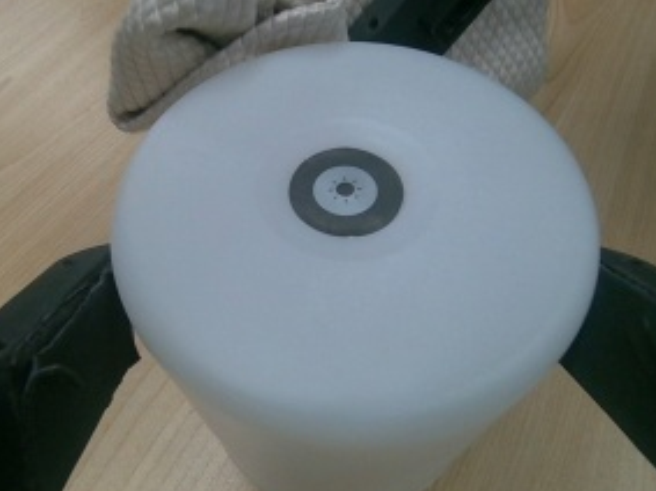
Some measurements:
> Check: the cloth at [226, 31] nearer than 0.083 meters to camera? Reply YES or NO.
NO
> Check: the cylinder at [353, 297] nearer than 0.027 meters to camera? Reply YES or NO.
NO
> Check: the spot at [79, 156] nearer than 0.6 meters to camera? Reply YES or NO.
YES
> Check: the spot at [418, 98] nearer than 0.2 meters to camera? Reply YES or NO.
YES
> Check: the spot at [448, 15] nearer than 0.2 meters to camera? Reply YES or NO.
YES
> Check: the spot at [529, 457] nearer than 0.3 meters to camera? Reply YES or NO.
YES
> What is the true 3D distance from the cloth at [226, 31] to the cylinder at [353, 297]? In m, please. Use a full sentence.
From the cloth at [226, 31] to the cylinder at [353, 297] it is 0.070 meters.
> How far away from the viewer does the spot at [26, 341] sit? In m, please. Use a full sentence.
The spot at [26, 341] sits 0.062 meters from the camera.
